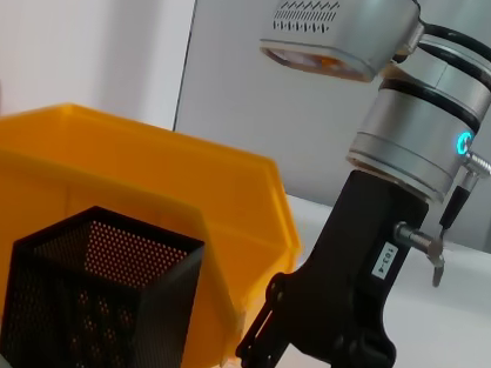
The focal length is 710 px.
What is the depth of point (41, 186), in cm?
44.5
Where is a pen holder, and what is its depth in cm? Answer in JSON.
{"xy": [96, 298], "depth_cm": 33.6}
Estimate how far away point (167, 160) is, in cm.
56.2
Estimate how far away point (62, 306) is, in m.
0.342
